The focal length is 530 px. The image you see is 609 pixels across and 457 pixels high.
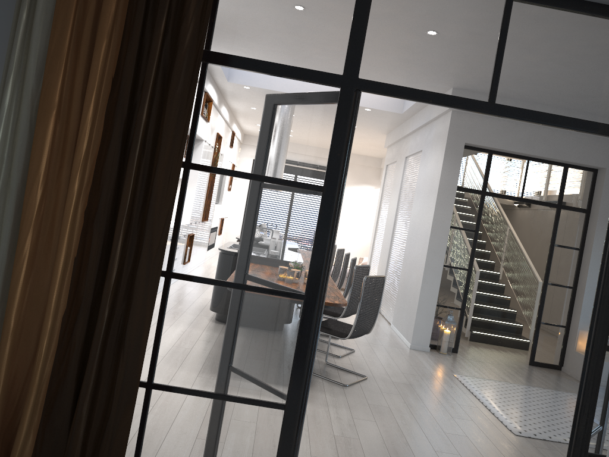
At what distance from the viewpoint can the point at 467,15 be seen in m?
2.48

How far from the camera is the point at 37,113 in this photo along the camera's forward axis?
2.11 metres

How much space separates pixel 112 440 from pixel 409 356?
189 inches

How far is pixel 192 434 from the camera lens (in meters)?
2.46

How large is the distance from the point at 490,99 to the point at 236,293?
1500mm

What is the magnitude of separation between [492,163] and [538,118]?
464 centimetres

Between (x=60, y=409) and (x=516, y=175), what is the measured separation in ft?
20.5

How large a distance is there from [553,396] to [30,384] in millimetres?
5259

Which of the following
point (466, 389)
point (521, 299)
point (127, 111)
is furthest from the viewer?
point (521, 299)

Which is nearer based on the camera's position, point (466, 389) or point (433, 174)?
point (466, 389)

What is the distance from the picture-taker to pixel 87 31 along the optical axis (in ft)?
6.96

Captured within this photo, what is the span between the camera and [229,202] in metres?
2.45

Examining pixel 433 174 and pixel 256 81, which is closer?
pixel 256 81

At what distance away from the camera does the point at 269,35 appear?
2.45m

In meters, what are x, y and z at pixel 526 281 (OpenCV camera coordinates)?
(3.55, 1.06, 8.43)

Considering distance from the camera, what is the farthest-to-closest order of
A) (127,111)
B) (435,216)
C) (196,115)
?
(435,216), (196,115), (127,111)

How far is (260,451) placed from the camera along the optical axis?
8.11 feet

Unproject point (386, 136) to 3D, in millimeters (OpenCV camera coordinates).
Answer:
(1706, -1617, 10922)

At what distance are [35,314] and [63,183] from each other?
0.54 meters

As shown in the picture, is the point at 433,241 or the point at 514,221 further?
the point at 514,221

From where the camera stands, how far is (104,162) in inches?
83.3

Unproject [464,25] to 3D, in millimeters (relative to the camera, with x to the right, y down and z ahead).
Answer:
(751, -890, 2478)

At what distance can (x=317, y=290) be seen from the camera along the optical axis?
8.07 feet
